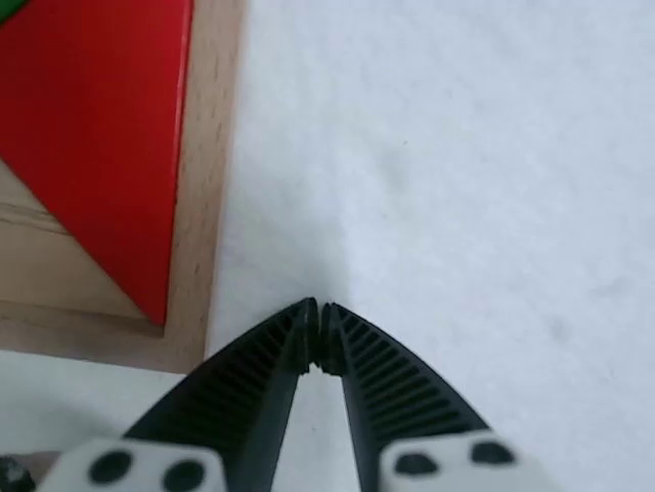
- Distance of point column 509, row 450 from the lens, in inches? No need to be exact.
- Approximately 3 in.
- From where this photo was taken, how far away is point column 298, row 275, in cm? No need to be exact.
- That's 13 cm.
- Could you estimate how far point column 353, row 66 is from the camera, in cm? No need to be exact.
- Approximately 11 cm.
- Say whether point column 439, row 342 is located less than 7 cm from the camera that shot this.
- No.
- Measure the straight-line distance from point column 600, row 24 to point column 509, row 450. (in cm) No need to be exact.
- About 9 cm, straight-line.
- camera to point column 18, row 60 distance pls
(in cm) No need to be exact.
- The camera is 10 cm from point column 18, row 60.
